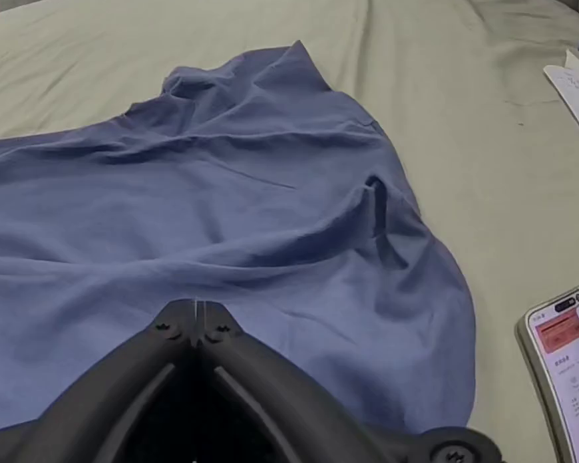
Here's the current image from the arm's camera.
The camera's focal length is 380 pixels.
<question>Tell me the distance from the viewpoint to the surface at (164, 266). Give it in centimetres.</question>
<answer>About 21.1 centimeters</answer>
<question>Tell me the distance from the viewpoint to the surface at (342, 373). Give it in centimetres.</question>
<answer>About 17.3 centimeters</answer>
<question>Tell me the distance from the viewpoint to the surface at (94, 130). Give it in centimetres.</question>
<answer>About 30.8 centimeters</answer>
